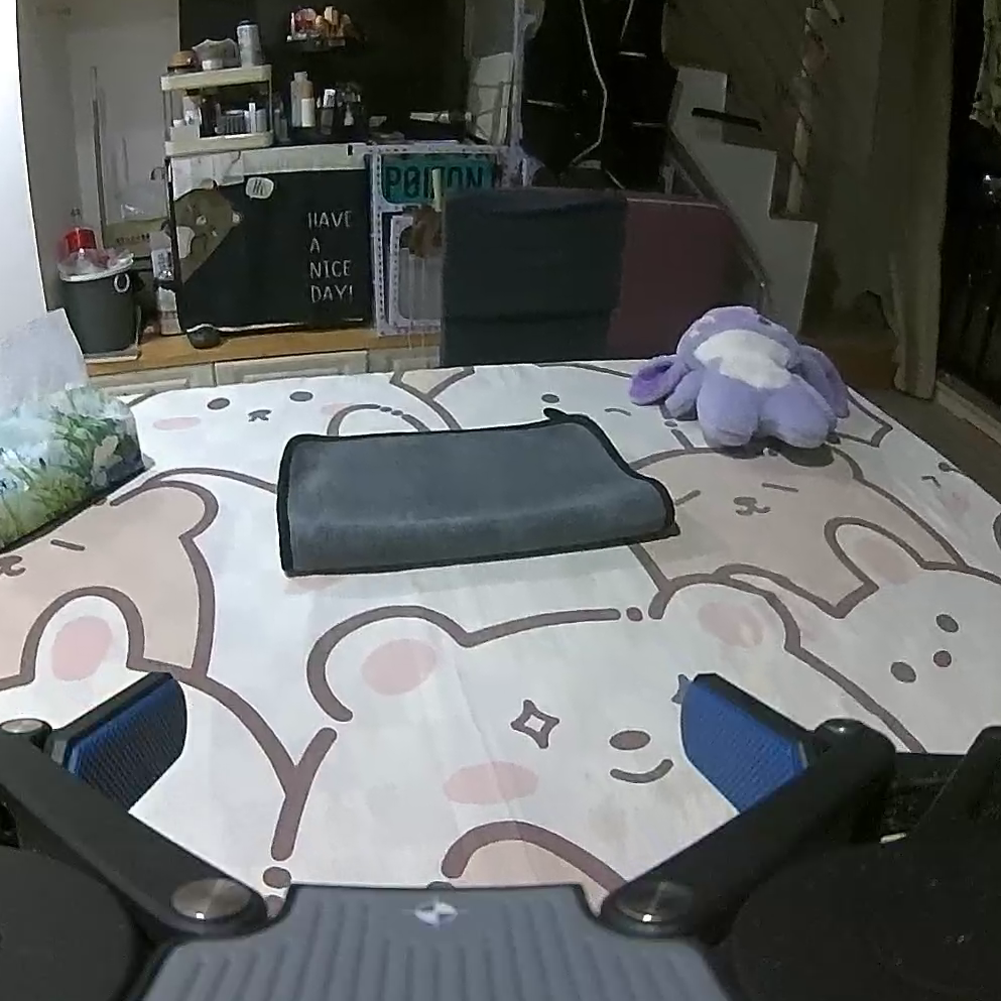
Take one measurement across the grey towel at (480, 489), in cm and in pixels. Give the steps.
Real size ≈ 30.7 cm
Endpoints: (277, 510), (640, 473)
Size in the image = √((640 − 277)² + (510 − 473)²) = 365 px
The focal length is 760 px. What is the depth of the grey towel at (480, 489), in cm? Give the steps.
Distance = focal length × real size / size in the image = 760 × 30.7 / 365 = 63.9 cm
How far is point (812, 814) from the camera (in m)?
0.07
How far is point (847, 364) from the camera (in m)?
2.72
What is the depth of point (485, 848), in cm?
35.1
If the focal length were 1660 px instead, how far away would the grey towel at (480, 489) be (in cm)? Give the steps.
Distance = focal length × real size / size in the image = 1660 × 30.7 / 365 = 139.6 cm
